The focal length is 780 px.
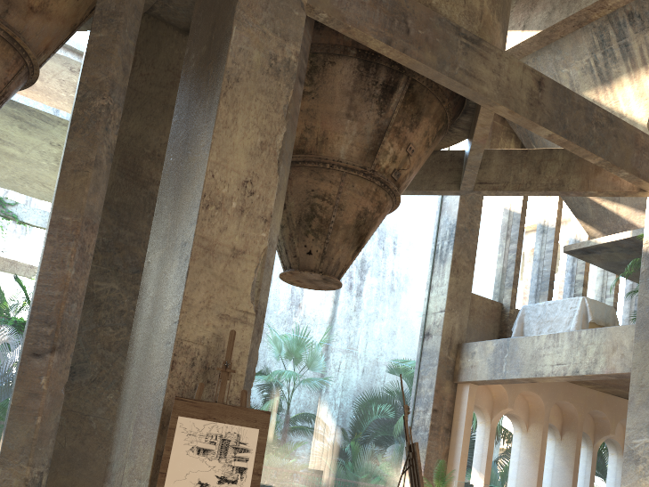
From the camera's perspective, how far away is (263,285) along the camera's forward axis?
7.97m

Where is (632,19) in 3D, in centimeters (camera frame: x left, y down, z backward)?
(-491, -352, -1332)

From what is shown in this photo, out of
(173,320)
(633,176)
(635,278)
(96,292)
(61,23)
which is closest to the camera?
(173,320)

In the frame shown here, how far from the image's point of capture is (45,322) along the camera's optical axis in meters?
6.77

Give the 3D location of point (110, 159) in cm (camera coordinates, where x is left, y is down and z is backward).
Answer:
(200, -77, -749)

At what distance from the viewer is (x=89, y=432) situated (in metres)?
9.04

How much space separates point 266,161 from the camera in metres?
6.52

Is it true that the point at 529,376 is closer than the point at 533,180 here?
No

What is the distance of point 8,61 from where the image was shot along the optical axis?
803cm

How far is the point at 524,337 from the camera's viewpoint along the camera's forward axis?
12.8 meters

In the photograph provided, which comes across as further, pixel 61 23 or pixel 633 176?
pixel 633 176

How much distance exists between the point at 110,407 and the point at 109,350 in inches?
27.6

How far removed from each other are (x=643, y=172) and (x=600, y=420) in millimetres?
6900

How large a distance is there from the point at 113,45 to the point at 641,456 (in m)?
7.89

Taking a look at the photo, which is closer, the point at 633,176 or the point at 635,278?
the point at 633,176

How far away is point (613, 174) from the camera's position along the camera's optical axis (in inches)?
441

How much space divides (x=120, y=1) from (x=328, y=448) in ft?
163

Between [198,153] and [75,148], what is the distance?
1507mm

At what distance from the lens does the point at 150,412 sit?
5810mm

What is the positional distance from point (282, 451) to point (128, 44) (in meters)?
42.6

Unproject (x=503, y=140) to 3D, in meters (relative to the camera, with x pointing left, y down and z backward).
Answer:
(-3.47, -1.97, -15.80)

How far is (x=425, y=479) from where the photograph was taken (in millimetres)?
13211

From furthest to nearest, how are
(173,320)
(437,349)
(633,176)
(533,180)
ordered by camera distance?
(437,349)
(533,180)
(633,176)
(173,320)
